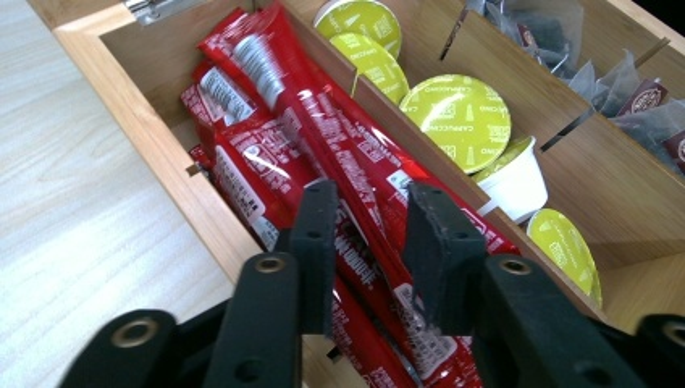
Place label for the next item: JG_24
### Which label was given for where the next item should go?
The next item should go to the place labelled JG_24.

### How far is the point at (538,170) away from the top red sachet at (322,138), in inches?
4.1

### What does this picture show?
A black gripper reaches over a divided wooden box that holds red stick packets, small lidded capsules and clear wrapped sachets.

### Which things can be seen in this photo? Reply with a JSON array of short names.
["red stick packets", "capsules with yellow-green lids", "clear wrapped sachets", "wooden box with compartments", "pale tabletop", "black gripper fingers"]

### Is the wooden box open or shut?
Open

